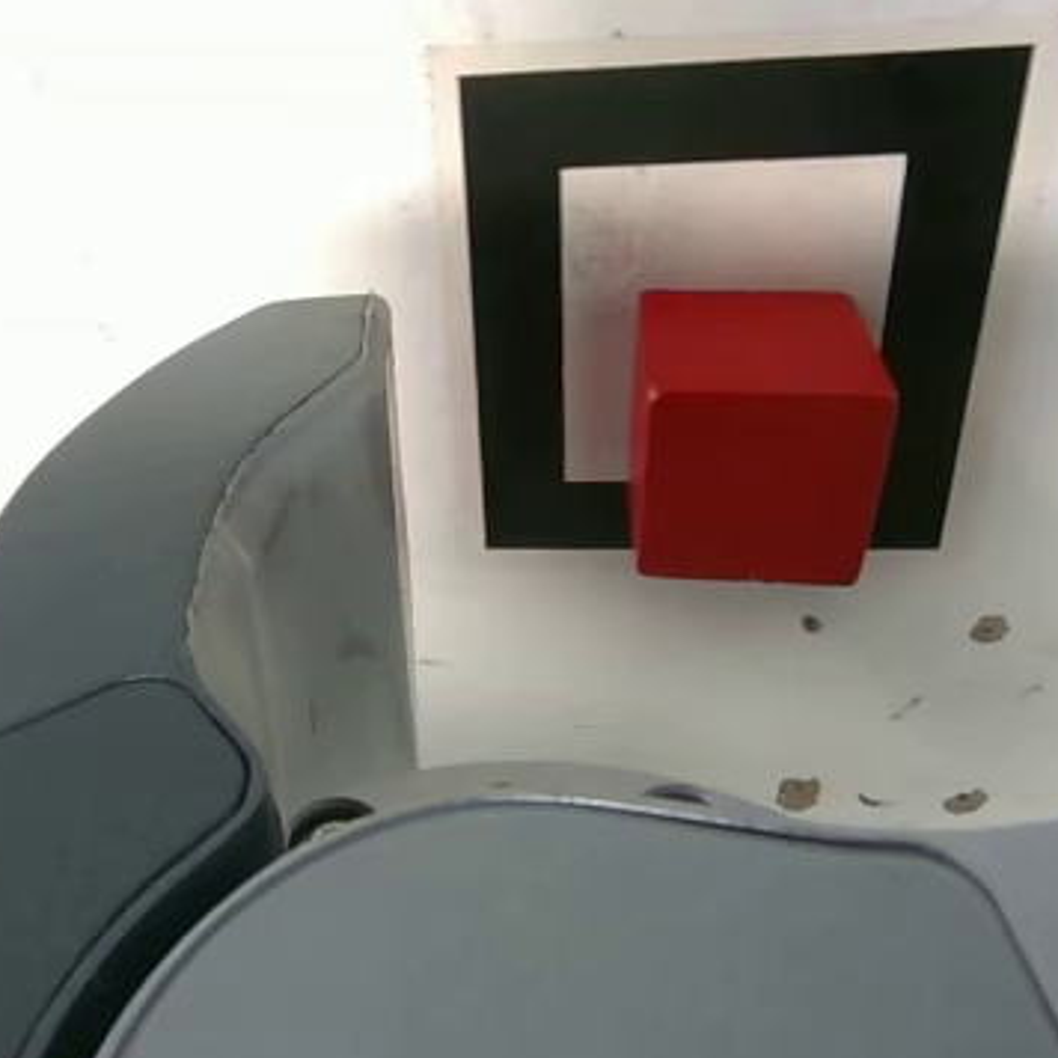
Tell me the width of the solid red cube near [762, 390] in the real world. In m, please.
0.041
Give me the depth of the solid red cube near [762, 390]. In m, please.
0.189
